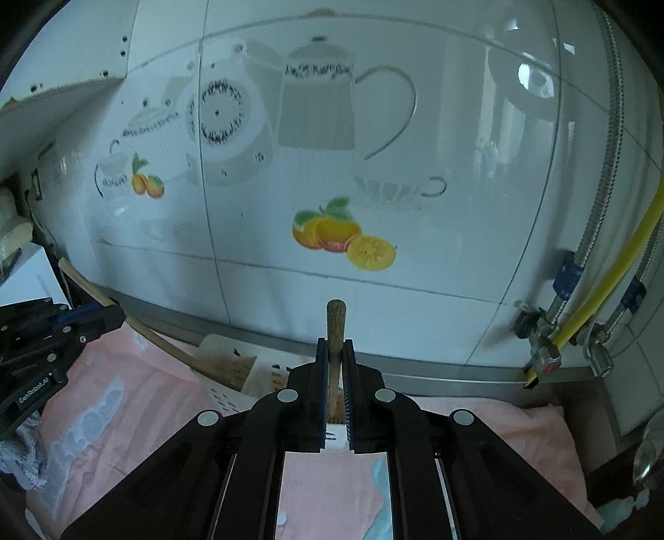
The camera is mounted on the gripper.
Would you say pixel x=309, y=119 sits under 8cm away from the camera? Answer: No.
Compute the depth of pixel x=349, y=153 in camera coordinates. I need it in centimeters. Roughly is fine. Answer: 19cm.
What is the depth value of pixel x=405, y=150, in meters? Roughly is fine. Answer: 0.18m.
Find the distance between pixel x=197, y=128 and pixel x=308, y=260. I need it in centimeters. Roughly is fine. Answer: 18cm.
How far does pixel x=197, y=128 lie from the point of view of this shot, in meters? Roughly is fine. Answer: 0.19m.
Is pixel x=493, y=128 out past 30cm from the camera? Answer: No.
